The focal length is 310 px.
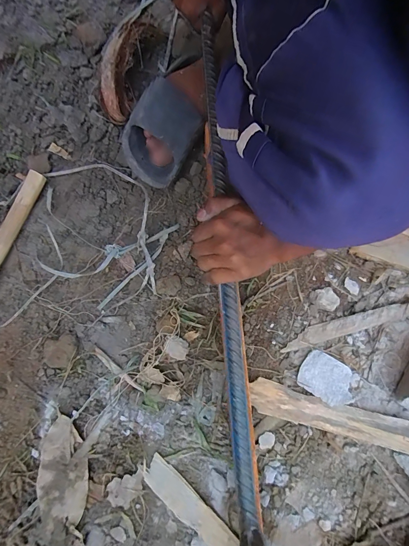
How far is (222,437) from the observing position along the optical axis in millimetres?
449

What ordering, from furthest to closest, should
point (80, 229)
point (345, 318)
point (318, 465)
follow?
point (80, 229) → point (345, 318) → point (318, 465)

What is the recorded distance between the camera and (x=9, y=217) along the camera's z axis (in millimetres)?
506

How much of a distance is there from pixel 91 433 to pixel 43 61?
0.678 meters

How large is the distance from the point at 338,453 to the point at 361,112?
0.418 m

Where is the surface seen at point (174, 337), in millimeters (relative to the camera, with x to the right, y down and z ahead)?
(-45, 97, 471)

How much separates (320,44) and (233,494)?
50.8 centimetres

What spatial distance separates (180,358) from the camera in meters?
0.476

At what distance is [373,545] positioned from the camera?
1.276ft

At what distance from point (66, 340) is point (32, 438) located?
14.5 cm

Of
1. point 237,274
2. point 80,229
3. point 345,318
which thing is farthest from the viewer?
point 80,229

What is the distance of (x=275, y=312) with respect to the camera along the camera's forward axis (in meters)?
0.495

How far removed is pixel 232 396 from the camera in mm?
370

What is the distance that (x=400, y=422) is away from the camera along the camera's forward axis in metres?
0.422

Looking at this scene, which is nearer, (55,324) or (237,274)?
(237,274)

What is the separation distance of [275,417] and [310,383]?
0.070m

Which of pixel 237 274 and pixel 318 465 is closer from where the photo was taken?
pixel 237 274

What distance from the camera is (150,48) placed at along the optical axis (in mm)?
618

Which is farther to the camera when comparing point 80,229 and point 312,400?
point 80,229

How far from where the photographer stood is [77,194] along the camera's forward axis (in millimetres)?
532

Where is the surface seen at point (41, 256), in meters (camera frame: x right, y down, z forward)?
(-0.270, -0.027, 0.519)

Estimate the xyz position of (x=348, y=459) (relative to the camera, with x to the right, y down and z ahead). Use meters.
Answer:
(0.195, 0.251, 0.423)

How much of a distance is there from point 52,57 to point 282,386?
0.733 m
